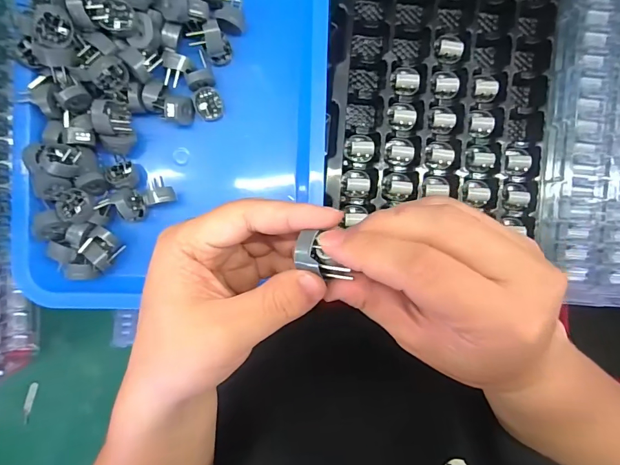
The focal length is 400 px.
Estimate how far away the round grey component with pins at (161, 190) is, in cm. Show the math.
Endpoints: (142, 196), (176, 196)
Actual size ≈ 3.0 cm
Apparent size = 176 - 142 = 34 px
Depth = focal length * actual size / apparent size = 400 * 3.0 / 34 = 35.3 cm
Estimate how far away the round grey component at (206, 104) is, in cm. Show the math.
Endpoints: (208, 86), (208, 121)
Actual size ≈ 3.2 cm
Apparent size = 121 - 86 = 35 px
Depth = focal length * actual size / apparent size = 400 * 3.2 / 35 = 36.6 cm
